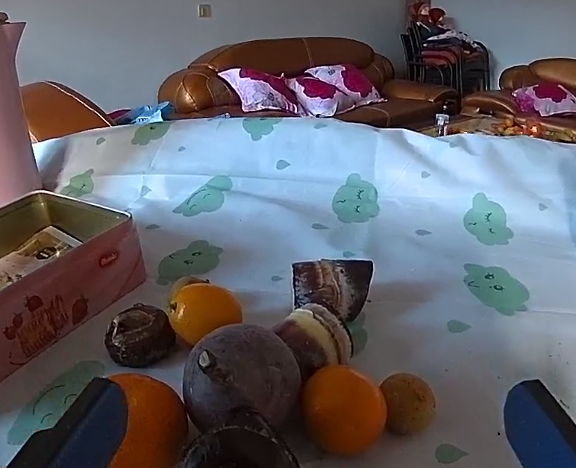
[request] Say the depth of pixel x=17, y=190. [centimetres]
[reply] It's 43.9 cm away.
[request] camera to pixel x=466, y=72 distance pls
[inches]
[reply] Somewhere near 144.3 in.
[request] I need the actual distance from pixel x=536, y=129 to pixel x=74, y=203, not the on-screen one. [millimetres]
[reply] Roughly 2017 mm.
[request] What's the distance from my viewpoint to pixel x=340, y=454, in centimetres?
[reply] Pixel x=340, y=454 sits about 16.8 cm away.
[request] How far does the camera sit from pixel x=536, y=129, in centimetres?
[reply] Its depth is about 182.6 cm.
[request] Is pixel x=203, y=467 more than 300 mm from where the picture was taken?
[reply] no
